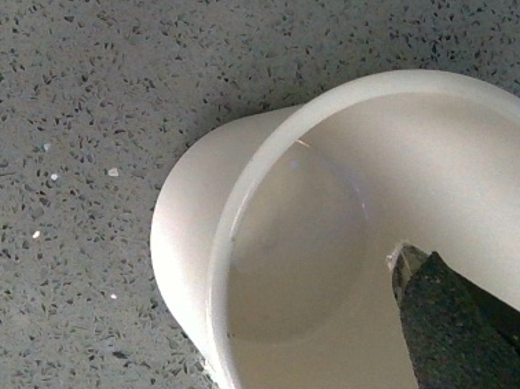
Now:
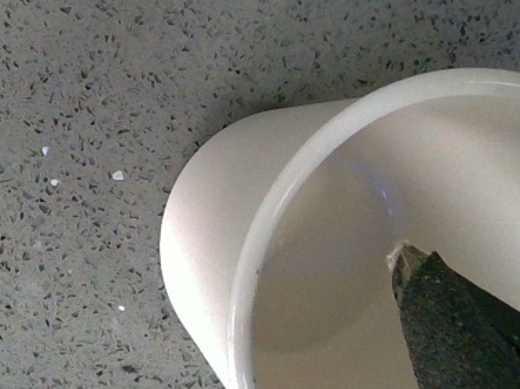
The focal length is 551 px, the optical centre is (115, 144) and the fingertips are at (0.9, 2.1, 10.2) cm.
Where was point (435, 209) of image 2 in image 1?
[406, 204]
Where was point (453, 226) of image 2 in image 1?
[423, 219]
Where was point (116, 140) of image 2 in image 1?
[112, 139]
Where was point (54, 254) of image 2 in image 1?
[52, 244]
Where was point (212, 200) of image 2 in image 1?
[197, 195]
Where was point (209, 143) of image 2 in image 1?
[197, 144]
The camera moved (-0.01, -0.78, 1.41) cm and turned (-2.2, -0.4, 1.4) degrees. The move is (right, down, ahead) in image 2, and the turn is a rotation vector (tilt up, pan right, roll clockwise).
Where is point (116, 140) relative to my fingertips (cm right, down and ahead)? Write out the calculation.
In image 1: (112, 139)
Lens distortion: small
With the camera's turn undone = (112, 139) rotated by (2.2, 0.4, -1.4) degrees = (115, 118)
Parallax in y = 118 - 140 = -22 px
Pixels from centre = 118 - 144 = -26 px
Depth = (focal length × move down - pixels from centre × move ahead) / parallax = (551 × (-0.78) - (-26) × 1.41) / (-22) = (-429.78 - (-36.66)) / (-22) = -393.12 / (-22) = 17.9 cm
Right of the camera = (x - centre x) × depth / focal length = (116 - 115) × 17.9 / 551 = 0.0 cm
Down from the camera = (y - centre y) × depth / focal length = (140 - 144) × 17.9 / 551 = -0.1 cm
Offset = (right, down, depth) - fingertips = (0.0, -0.1, 17.9) - (0.9, 2.1, 10.2) = (-0.9, -2.2, 7.7) cm
If I closed now, would that point be between the fingertips? no
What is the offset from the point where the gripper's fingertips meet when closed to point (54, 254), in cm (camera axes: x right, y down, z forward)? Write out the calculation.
In image 1: (52, 244)
Lens distortion: small
With the camera's turn undone = (52, 244) rotated by (2.2, 0.4, -1.4) degrees = (58, 224)
Parallax in y = 224 - 254 = -30 px
Pixels from centre = 224 - 144 = 80 px
Depth = (focal length × move down - pixels from centre × move ahead) / parallax = (551 × (-0.78) - 80 × 1.41) / (-30) = (-429.78 - 112.8) / (-30) = -542.58 / (-30) = 18.1 cm
Right of the camera = (x - centre x) × depth / focal length = (54 - 115) × 18.1 / 551 = -2.0 cm
Down from the camera = (y - centre y) × depth / focal length = (254 - 144) × 18.1 / 551 = 3.6 cm
Offset = (right, down, depth) - fingertips = (-2.0, 3.6, 18.1) - (0.9, 2.1, 10.2) = (-2.9, 1.5, 7.9) cm
If I closed now, would that point be between the fingertips? no
